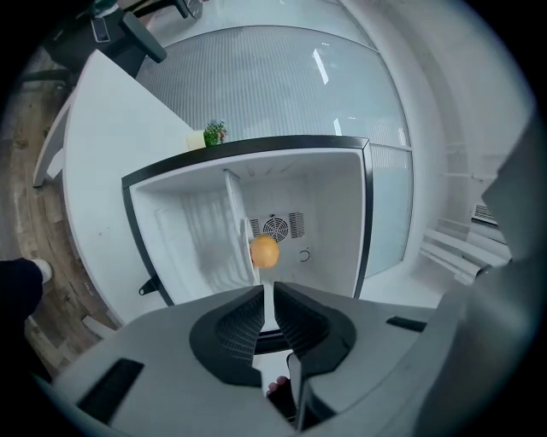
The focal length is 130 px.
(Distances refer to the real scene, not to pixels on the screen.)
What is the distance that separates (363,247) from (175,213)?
420 mm

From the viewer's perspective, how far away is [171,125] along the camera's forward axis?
0.311m

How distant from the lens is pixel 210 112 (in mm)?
528

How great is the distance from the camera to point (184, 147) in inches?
15.90

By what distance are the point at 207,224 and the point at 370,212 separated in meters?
0.414

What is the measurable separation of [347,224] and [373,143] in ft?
2.762

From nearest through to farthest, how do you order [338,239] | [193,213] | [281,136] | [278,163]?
[281,136], [278,163], [338,239], [193,213]

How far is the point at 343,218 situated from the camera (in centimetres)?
26.3

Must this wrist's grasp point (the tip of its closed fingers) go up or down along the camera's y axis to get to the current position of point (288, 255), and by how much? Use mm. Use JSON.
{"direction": "down", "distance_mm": 76}

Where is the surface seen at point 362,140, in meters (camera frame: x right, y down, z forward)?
(0.155, -0.136, 0.177)

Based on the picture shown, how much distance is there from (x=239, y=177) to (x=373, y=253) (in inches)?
43.39

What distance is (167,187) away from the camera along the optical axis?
0.657ft

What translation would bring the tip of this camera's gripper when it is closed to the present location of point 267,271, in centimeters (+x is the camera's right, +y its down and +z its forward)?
(-3.0, 13.4, 31.9)

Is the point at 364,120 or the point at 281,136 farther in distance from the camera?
the point at 364,120

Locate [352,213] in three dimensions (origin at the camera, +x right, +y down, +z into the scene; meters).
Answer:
(0.155, -0.009, 0.230)

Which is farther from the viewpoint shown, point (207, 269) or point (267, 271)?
point (267, 271)

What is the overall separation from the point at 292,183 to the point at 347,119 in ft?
2.232

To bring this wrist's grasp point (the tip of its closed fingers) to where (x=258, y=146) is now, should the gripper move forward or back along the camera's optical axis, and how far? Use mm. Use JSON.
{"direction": "forward", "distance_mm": 52}

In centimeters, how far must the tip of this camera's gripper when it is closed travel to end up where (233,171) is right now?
19.4

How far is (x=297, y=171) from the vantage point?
317 millimetres

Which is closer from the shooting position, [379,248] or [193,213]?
[193,213]

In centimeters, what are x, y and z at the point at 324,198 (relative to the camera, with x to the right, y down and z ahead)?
(13.7, -5.3, 33.1)

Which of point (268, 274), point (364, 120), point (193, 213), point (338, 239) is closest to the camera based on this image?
point (338, 239)

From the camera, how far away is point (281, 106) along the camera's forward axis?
1.857ft

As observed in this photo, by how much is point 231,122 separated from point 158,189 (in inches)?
22.80

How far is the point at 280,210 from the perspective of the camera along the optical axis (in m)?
0.395

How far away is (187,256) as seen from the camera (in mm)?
285
